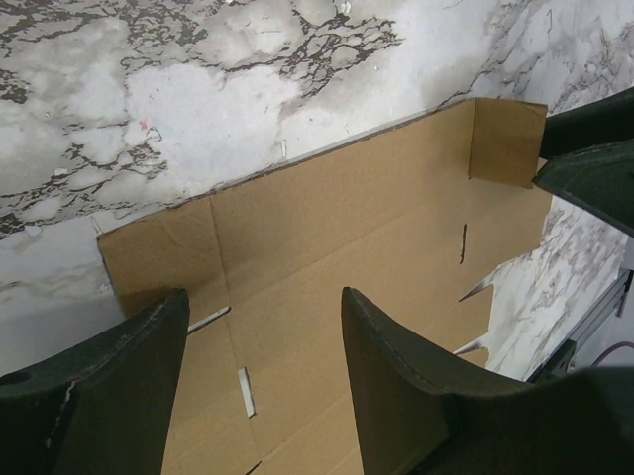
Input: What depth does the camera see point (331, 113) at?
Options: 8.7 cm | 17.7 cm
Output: 17.7 cm
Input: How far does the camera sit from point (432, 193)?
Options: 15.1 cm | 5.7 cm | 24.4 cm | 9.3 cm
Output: 24.4 cm
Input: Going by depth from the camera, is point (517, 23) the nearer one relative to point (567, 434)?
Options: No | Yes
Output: No
